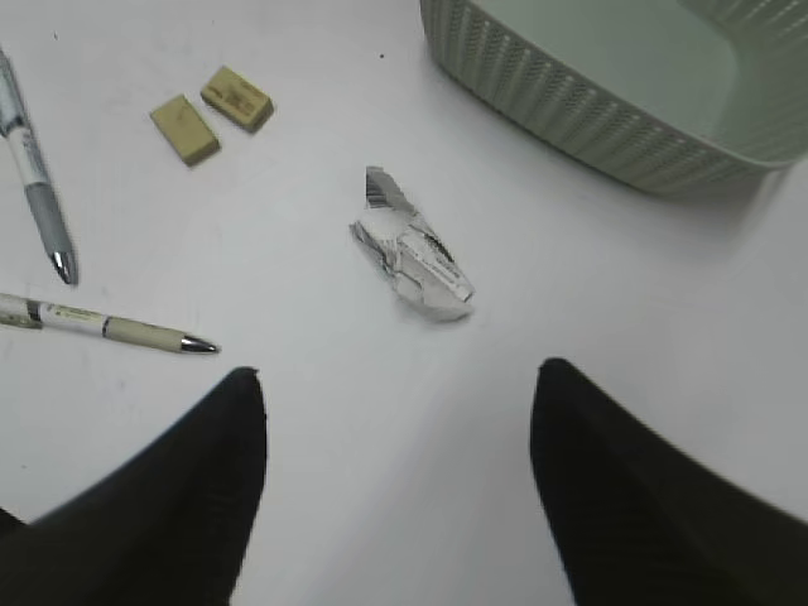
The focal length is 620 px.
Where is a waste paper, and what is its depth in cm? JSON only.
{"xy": [412, 259], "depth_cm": 33.7}
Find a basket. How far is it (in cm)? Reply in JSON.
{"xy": [606, 107], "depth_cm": 28.1}
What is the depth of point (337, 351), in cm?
32.8
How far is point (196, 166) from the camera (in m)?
0.339
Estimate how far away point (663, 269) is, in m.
0.352
